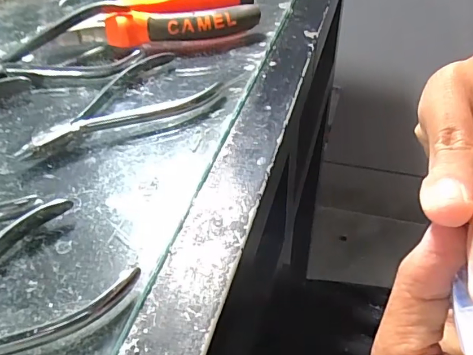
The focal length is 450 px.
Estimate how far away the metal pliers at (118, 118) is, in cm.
26.9
